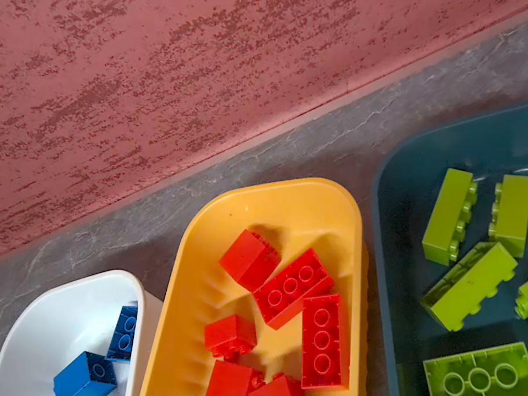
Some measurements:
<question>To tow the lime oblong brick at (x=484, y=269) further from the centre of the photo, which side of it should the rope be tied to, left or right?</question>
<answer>right</answer>
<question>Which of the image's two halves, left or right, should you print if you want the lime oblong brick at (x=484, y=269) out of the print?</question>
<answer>left</answer>
